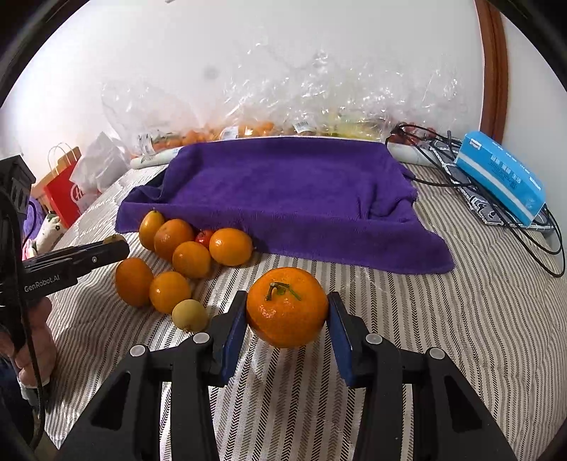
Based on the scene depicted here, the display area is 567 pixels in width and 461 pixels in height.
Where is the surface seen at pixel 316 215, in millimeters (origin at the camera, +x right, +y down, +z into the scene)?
(22, -20, 164)

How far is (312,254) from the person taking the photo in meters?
0.18

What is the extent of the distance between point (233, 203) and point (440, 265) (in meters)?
0.23

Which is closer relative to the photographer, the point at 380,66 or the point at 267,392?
the point at 267,392

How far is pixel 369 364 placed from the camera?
0.211 ft

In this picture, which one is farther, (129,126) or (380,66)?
(129,126)

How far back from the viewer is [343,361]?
7.1 centimetres

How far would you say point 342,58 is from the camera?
336mm

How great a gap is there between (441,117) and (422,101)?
0.08 m

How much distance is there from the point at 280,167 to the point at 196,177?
0.14 m

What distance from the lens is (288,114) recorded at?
0.40 metres

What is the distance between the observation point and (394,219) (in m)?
0.17

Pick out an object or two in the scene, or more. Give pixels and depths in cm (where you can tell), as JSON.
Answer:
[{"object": "large orange mandarin", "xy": [287, 307], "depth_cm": 9.4}, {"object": "blue tissue pack", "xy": [503, 177]}, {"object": "red paper bag", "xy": [64, 195]}, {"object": "pale yellow fruit", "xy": [190, 316], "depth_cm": 13.1}]

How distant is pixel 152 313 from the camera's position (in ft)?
0.49

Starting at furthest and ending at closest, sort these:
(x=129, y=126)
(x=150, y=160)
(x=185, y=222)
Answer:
(x=150, y=160) → (x=129, y=126) → (x=185, y=222)

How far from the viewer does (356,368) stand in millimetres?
63

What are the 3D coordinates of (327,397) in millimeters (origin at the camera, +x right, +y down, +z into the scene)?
(23, 89, 101)

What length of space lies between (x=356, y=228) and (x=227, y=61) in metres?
0.50
